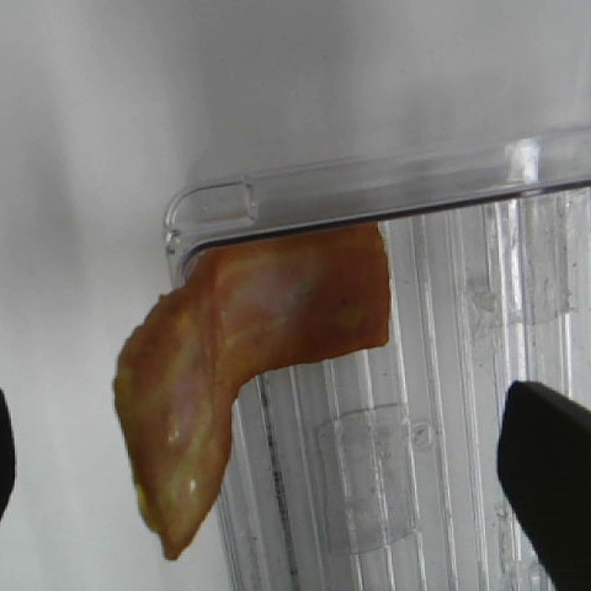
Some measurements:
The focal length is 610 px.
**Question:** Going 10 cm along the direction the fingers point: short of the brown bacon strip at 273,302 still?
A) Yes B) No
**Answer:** B

